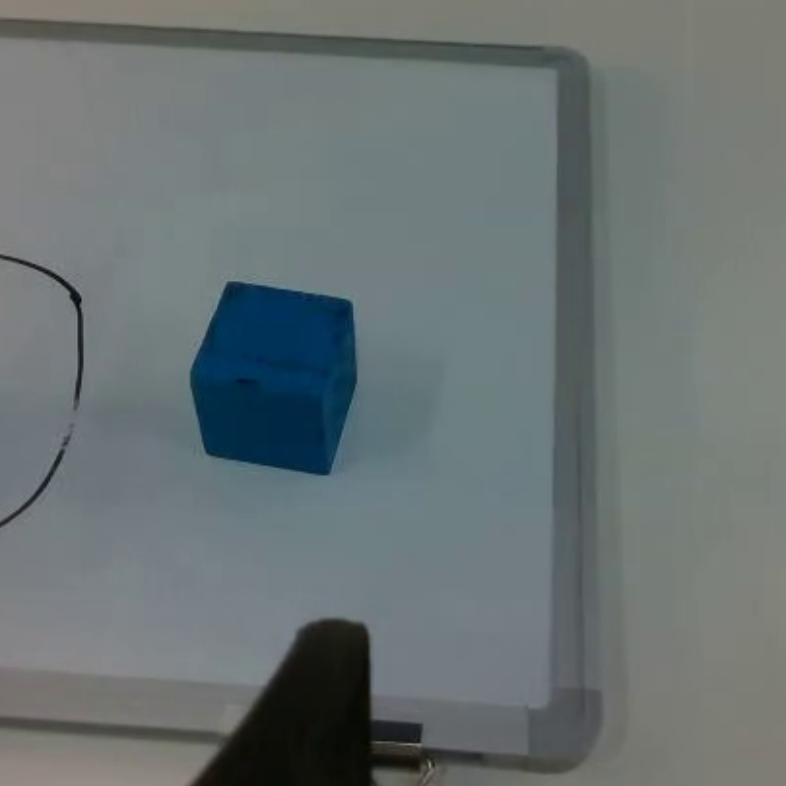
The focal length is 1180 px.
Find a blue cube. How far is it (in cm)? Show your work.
Position in the image: (274, 375)
Edge pixels: (259, 462), (288, 289)
Size in the image = sqrt((288 - 259)**2 + (462 - 289)**2) = 175 px
Real size ~ 6.8 cm
Depth = focal length * real size / size in the image = 1180 * 6.8 / 175 = 45.9 cm
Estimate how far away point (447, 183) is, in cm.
57.0
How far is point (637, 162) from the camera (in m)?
0.59
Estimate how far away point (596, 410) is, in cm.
48.5
